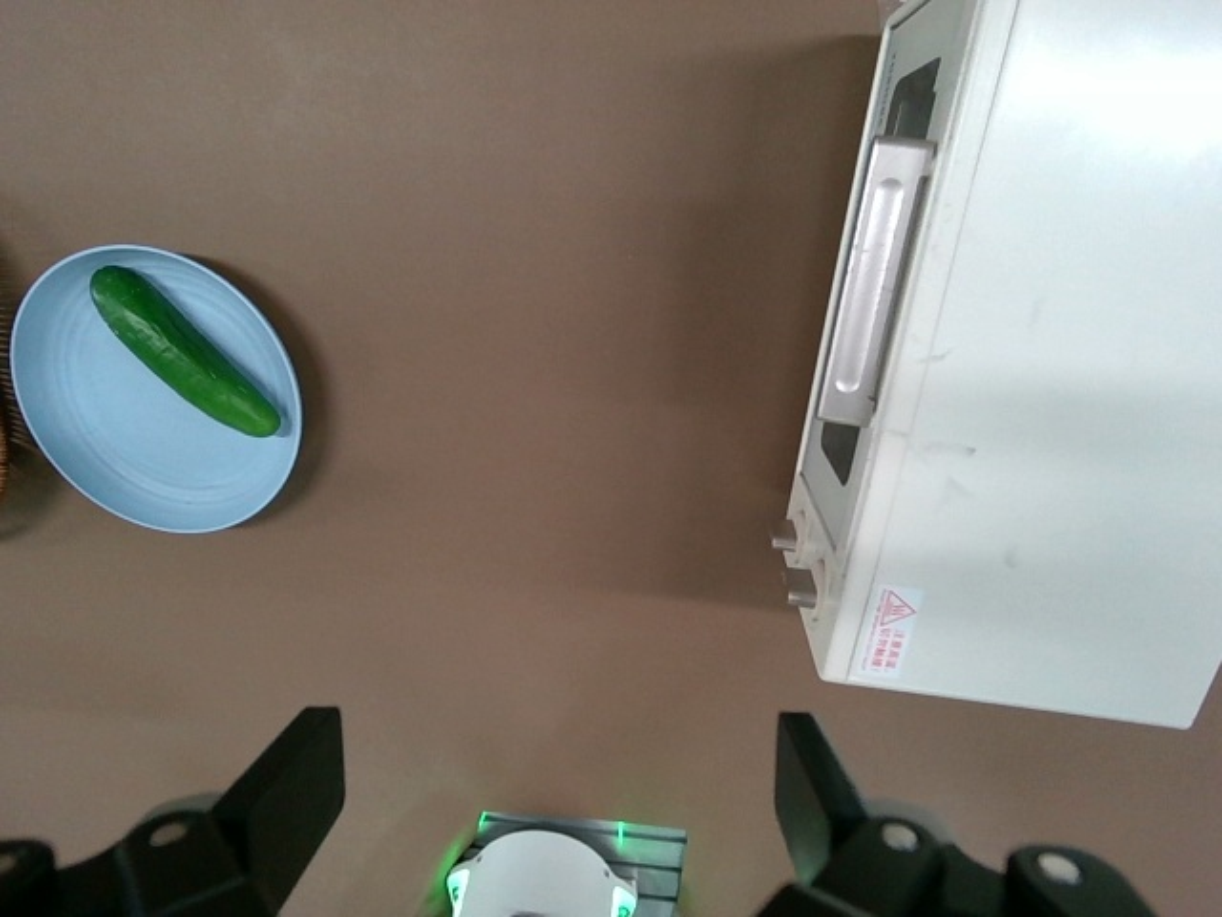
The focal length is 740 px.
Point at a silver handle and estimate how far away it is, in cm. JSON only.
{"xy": [898, 170], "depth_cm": 32.7}
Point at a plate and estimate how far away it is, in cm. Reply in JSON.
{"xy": [134, 447], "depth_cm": 59.3}
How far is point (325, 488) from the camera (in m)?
0.604
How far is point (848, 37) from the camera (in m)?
0.476
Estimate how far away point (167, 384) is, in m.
0.575
